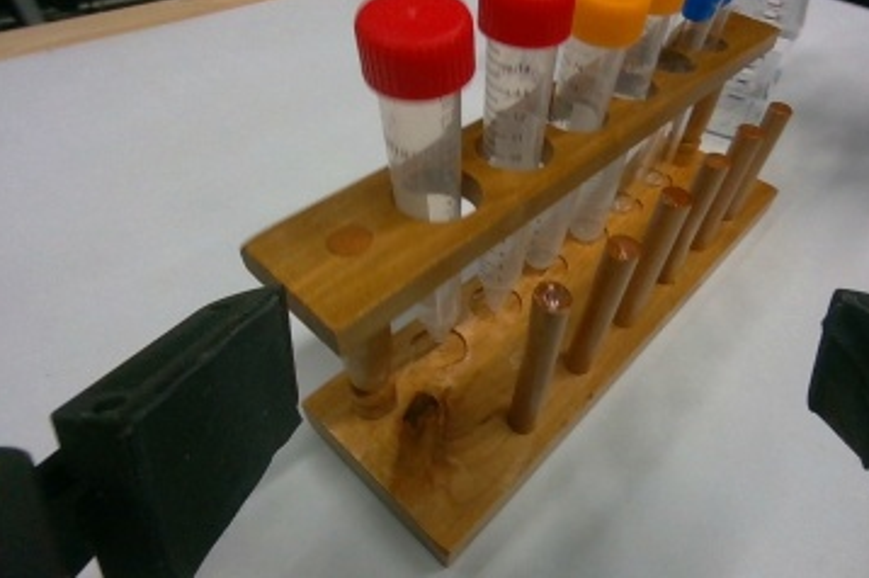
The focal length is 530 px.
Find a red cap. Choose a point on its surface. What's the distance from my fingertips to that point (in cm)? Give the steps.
Where the fingertips would meet: at (547, 322), depth: about 11.4 cm
Red cap: at (413, 27), depth: about 9.7 cm
Ahead = object depth - fingertip depth = 9.7 - 11.4 = -1.7 cm
Right of the fingertips: about -2.6 cm
Down from the fingertips: about -5.5 cm
Total distance = sqrt(ahead^2 + right^2 + down^2) = sqrt((-1.7)^2 + (-2.6)^2 + (-5.5)^2) = 6.3 cm
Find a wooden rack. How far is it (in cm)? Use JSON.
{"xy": [358, 258], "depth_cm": 11.5}
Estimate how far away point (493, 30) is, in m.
0.112
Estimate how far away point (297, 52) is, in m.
0.363
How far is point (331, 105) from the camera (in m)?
0.318
